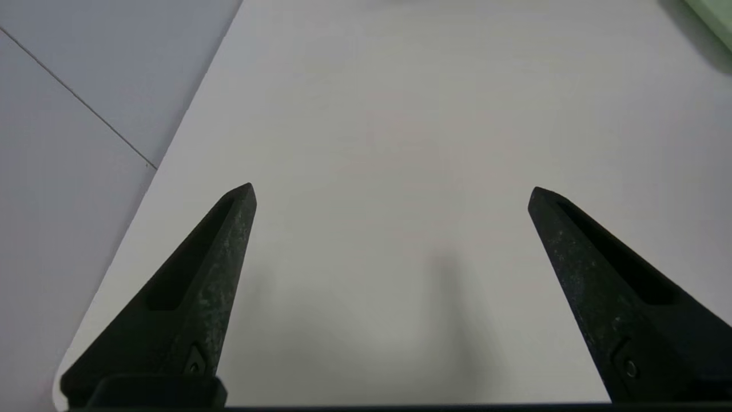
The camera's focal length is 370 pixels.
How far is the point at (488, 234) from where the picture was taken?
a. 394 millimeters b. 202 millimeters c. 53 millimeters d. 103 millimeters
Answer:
b
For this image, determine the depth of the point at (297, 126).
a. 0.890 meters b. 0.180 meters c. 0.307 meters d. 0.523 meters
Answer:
c
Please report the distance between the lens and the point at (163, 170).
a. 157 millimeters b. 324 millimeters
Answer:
b
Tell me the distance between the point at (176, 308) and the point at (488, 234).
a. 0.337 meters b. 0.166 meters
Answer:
b
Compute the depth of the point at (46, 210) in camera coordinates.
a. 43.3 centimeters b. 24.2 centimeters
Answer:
b
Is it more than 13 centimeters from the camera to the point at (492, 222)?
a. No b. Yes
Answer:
b
